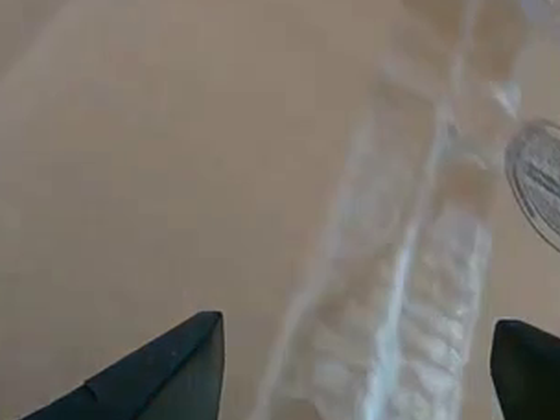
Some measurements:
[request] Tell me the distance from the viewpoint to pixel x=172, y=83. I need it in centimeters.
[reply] 15.3
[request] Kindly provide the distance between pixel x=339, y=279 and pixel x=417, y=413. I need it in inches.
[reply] 1.5
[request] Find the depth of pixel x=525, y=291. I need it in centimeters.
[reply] 17.7
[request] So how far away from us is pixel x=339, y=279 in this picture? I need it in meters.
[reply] 0.149
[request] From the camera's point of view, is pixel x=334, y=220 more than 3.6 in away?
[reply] yes
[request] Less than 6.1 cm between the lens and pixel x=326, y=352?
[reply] no
